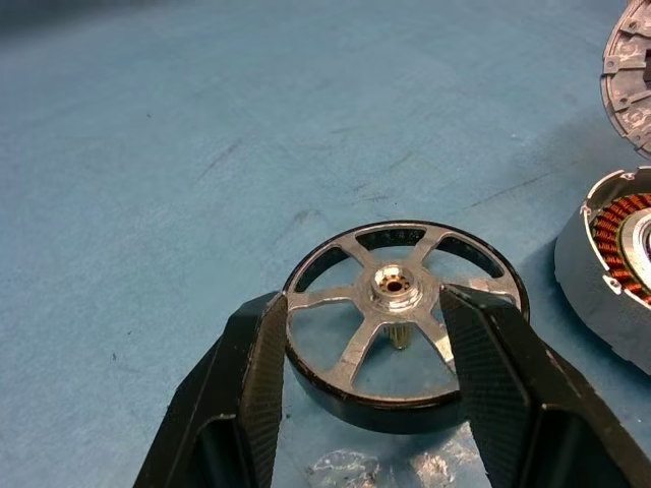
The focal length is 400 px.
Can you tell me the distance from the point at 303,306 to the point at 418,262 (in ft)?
0.15

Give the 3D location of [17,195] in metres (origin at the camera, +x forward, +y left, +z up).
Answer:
(0.207, 0.163, 0.028)

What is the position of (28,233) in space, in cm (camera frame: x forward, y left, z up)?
(19.3, 14.6, 0.7)

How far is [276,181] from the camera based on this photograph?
215 millimetres

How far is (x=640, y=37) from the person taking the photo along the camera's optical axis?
181 millimetres

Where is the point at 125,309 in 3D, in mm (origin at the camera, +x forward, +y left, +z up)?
(171, 87, -27)

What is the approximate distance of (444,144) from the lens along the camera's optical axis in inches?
9.17

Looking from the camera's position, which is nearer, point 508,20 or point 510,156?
point 510,156

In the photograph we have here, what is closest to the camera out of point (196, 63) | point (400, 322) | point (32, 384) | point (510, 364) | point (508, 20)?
point (510, 364)

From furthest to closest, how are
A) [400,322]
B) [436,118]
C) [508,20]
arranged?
[508,20], [436,118], [400,322]

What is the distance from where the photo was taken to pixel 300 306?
0.15 m

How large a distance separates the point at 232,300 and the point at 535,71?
262mm

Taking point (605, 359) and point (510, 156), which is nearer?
point (605, 359)

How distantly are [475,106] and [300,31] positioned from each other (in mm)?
148

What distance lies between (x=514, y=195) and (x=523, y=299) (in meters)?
0.09

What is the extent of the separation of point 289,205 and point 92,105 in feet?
0.51

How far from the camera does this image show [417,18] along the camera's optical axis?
0.32 m

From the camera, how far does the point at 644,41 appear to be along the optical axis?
0.18 metres

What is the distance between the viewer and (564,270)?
16.0 centimetres

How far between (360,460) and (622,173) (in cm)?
15.8

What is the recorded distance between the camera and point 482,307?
8.2cm

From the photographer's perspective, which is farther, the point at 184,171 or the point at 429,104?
the point at 429,104

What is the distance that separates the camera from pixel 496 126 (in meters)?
0.24
